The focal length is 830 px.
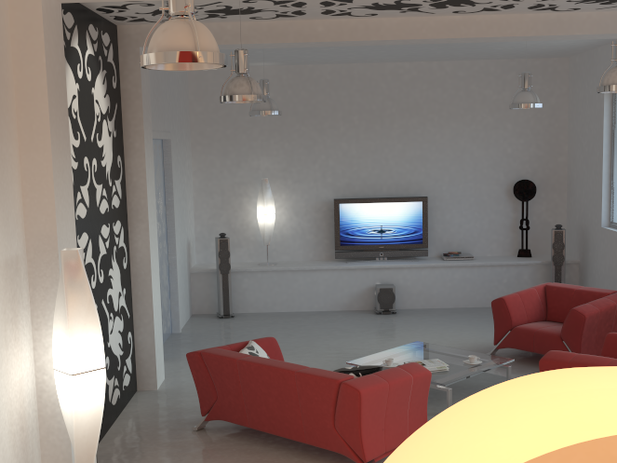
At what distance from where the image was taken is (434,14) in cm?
757

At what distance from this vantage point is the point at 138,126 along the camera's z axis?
7830mm

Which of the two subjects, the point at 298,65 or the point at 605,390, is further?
the point at 298,65

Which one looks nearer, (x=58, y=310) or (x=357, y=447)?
(x=58, y=310)

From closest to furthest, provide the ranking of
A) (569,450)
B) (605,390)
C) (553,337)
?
1. (569,450)
2. (605,390)
3. (553,337)

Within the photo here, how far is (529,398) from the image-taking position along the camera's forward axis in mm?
2058

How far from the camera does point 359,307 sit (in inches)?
462

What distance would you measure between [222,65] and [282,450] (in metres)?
3.62

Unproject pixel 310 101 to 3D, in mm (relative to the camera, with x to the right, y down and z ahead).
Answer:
(27, -1890, 12048)

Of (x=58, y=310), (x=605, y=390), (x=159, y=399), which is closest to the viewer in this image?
(x=605, y=390)

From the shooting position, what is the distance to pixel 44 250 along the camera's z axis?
16.8 feet

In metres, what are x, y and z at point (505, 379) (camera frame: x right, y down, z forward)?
(1.95, 1.46, 8.11)

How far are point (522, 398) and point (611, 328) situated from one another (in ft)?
22.7

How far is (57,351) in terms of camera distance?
4.91 m

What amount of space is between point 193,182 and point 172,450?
6259mm

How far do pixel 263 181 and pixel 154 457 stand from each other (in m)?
6.07

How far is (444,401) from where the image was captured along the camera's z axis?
293 inches

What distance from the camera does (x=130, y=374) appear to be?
7844 mm

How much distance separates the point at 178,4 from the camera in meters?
3.55

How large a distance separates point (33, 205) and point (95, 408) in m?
1.30

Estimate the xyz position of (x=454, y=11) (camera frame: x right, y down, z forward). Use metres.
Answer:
(1.31, -1.96, 7.44)

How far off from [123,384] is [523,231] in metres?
6.73

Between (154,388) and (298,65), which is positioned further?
(298,65)
